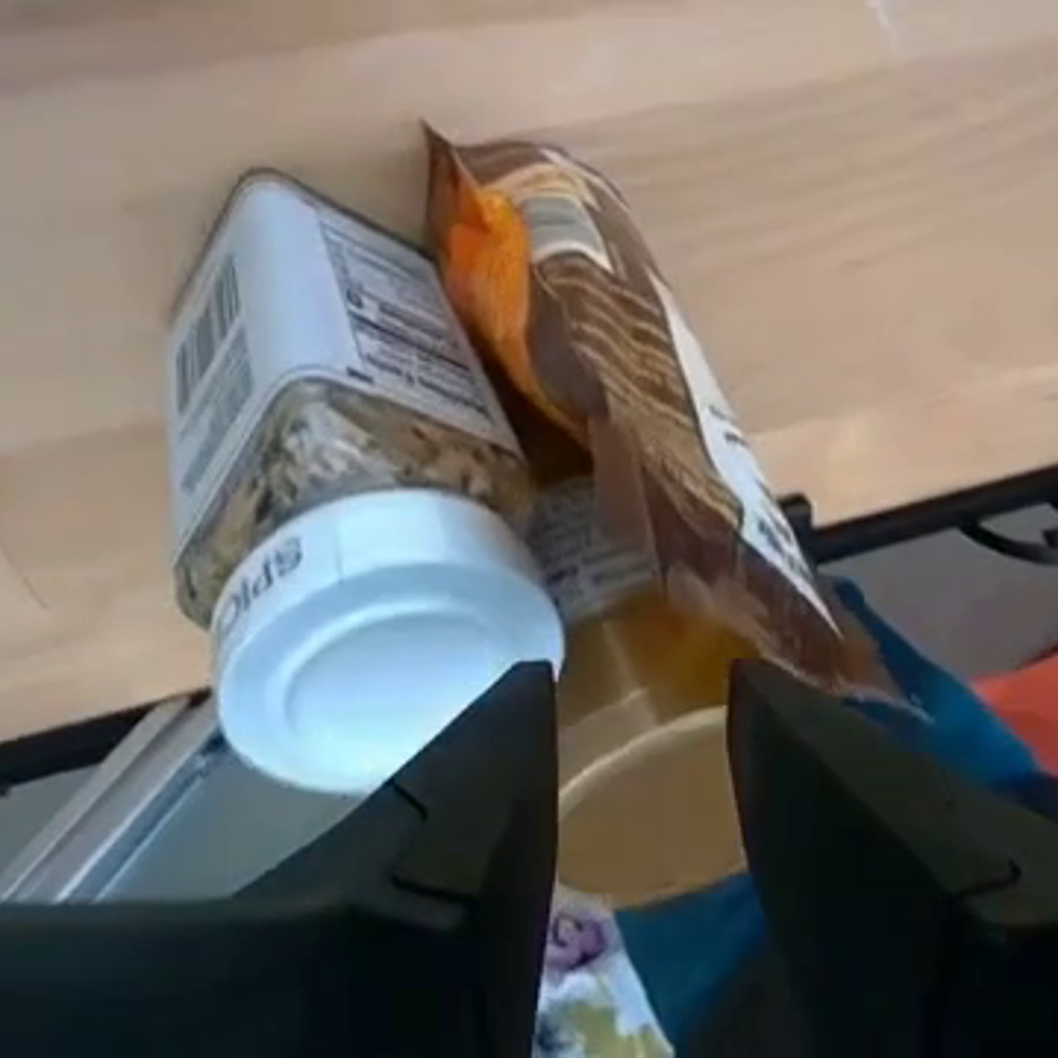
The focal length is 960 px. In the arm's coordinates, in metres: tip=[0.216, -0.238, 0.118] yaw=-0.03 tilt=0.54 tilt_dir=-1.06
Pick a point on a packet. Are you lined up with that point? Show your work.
Packet: pixel (556, 289)
Going straight down, the gripper lands at: (502, 415)
Error right in the picture ≈ 0.009 m
Error up in the picture ≈ 0.018 m
Picture right, in the arm's axes = (cos(yaw), sin(yaw)) = (cos(-0.03), sin(-0.03)) = (1.000, -0.030)
Picture up, in the arm's axes = (-sin(yaw), cos(yaw)) = (0.030, 1.000)
Move = error right * picture right + error up * picture up = 0.009 * (1.000, -0.030) + 0.018 * (0.030, 1.000) = (0.010, 0.018) m
New position = tip + move = (0.216, -0.238) + (0.010, 0.018) = (0.226, -0.220) m
Length of the move = sqrt(0.010^2 + 0.018^2) = 0.021 m
Lined up (within 0.02 m)? 0.021 >= 0.02, so no
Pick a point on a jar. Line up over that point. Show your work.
Jar: pixel (362, 592)
Going straight down, the gripper lands at: (502, 415)
Error right in the picture ≈ -0.027 m
Error up in the picture ≈ 0.011 m, after correcting for the viewing angle (in raw pixels, the point is below the landing spot)
Picture right, in the arm's axes = (cos(yaw), sin(yaw)) = (cos(-0.03), sin(-0.03)) = (1.000, -0.030)
Picture up, in the arm's axes = (-sin(yaw), cos(yaw)) = (0.030, 1.000)
Move = error right * picture right + error up * picture up = -0.027 * (1.000, -0.030) + 0.011 * (0.030, 1.000) = (-0.027, 0.012) m
New position = tip + move = (0.216, -0.238) + (-0.027, 0.012) = (0.189, -0.226) m
Length of the move = sqrt((-0.027)^2 + 0.012^2) = 0.030 m
Already lined up (within 0.02 m)? 0.030 >= 0.02, so no
